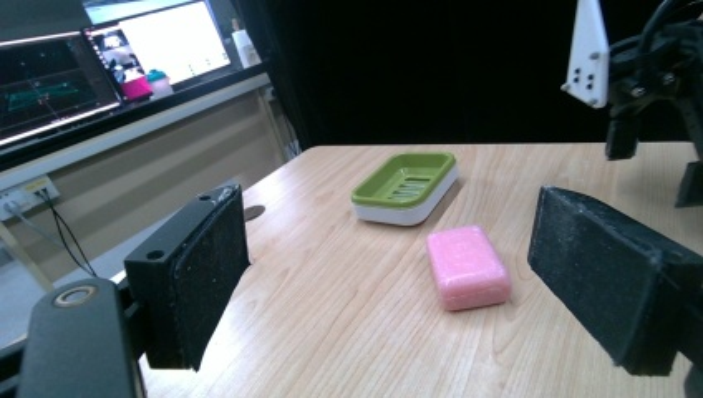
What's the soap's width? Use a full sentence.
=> The physical width of the soap comes out to 2.1 inches.
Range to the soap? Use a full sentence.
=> The soap appears at a camera distance of 11.0 inches.
